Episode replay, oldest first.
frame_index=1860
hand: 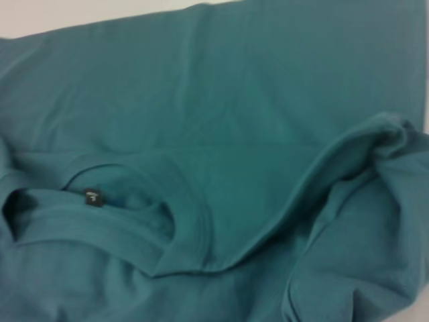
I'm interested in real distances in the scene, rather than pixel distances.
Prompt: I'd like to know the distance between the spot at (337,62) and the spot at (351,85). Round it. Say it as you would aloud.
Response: One inch.

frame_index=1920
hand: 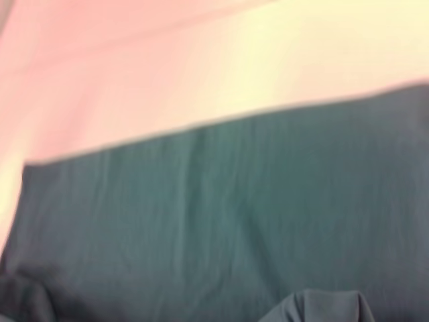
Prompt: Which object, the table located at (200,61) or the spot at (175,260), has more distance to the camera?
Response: The table located at (200,61).

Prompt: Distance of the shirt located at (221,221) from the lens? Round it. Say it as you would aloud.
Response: Fifteen inches.

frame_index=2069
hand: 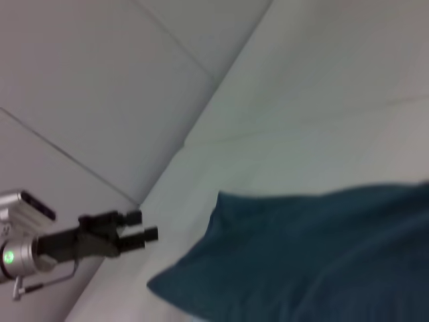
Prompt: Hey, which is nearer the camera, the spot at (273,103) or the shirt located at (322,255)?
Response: The shirt located at (322,255).

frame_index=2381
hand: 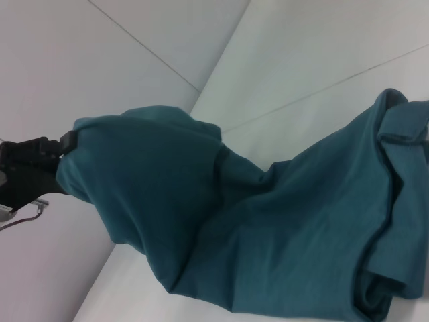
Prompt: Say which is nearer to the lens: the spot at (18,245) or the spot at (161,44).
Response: The spot at (18,245).

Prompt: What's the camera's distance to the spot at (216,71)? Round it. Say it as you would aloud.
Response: Forty-four inches.

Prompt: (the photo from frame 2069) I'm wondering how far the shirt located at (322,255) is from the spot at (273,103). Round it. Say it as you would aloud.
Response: Sixteen inches.

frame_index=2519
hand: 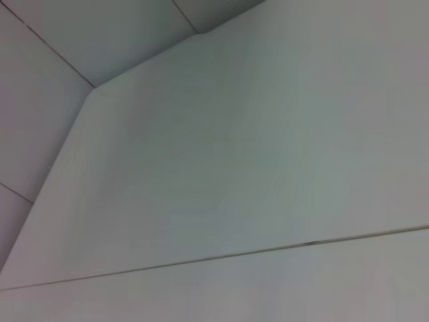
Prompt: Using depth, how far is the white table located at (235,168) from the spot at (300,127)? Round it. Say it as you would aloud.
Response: Four inches.

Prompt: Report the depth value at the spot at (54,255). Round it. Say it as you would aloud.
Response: Thirty-one inches.

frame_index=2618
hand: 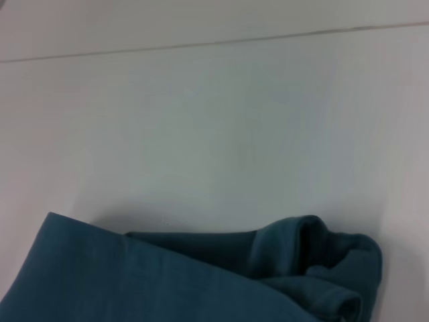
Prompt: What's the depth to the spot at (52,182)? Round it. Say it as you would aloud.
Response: Sixteen inches.

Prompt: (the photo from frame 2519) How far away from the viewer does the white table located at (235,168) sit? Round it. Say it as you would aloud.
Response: Twenty-four inches.

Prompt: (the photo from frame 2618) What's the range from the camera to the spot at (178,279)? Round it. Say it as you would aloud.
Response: Ten inches.

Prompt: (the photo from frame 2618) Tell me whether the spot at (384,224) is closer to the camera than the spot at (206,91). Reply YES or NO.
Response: YES.

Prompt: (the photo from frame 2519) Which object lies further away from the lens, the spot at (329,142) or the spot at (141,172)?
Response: The spot at (141,172).

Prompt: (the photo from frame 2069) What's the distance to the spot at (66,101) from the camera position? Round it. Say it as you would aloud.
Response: Thirty-six inches.

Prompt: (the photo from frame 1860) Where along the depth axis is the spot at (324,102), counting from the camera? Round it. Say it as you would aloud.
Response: Thirteen inches.

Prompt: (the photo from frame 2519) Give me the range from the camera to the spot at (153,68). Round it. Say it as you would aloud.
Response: Forty inches.

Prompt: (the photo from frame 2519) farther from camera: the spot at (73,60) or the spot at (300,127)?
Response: The spot at (73,60).

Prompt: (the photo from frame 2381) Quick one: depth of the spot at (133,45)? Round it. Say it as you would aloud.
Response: Forty-one inches.

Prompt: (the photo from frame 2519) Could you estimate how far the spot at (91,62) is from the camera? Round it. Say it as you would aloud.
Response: Forty-four inches.

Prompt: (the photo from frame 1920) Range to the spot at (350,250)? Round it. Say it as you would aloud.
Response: Eleven inches.

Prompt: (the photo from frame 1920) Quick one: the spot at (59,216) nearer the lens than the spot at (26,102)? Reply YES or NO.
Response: YES.

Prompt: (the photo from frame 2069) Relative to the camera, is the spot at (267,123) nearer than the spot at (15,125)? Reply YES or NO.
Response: YES.

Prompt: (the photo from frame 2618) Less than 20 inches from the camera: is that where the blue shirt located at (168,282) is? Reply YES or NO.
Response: YES.

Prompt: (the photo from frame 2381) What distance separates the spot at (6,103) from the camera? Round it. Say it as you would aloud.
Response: Thirty-five inches.

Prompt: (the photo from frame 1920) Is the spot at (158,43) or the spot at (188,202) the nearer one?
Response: The spot at (188,202).

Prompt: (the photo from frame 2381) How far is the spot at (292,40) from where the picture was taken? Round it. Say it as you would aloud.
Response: Thirty-one inches.

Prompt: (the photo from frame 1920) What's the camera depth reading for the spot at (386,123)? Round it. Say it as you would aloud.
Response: Twelve inches.

